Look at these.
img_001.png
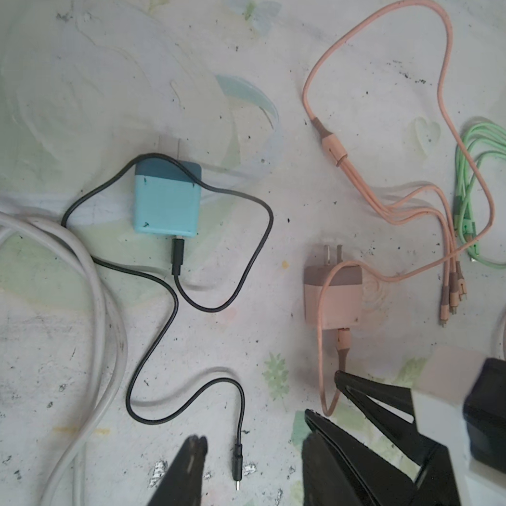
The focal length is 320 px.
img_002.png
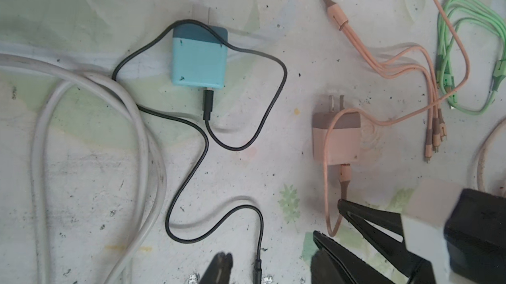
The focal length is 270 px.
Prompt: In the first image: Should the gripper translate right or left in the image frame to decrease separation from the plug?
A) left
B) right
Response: B)

